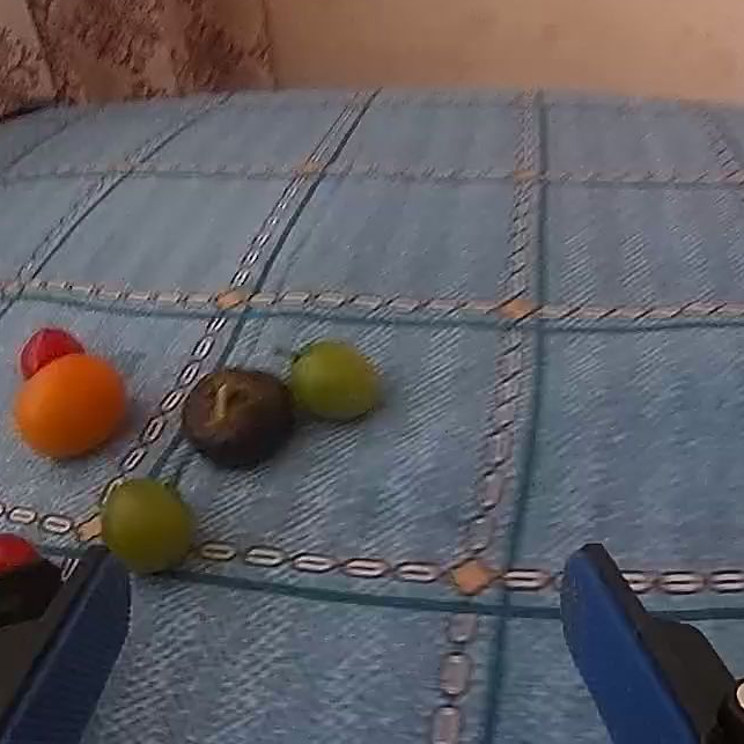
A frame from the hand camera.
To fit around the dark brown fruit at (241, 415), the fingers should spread 38 millimeters.
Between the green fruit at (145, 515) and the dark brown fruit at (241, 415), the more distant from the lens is the dark brown fruit.
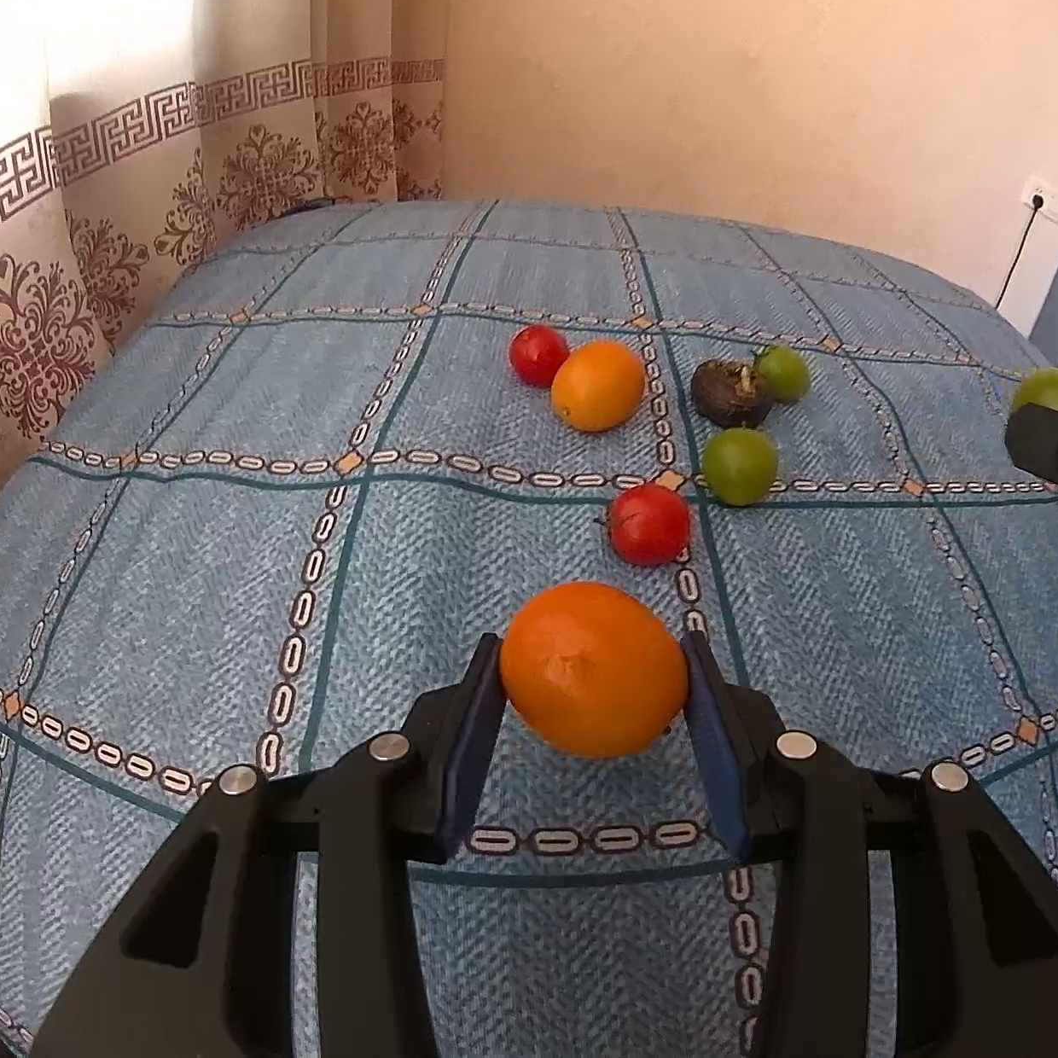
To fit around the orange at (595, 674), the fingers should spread 39 millimeters.
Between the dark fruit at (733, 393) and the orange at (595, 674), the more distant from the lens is the dark fruit.
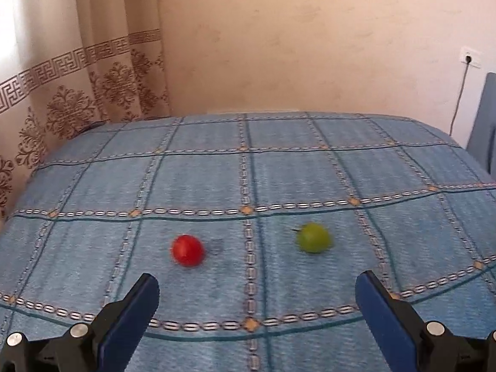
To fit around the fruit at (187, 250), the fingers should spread 30 millimeters.
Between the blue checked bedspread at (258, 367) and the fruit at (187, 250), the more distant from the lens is the fruit.
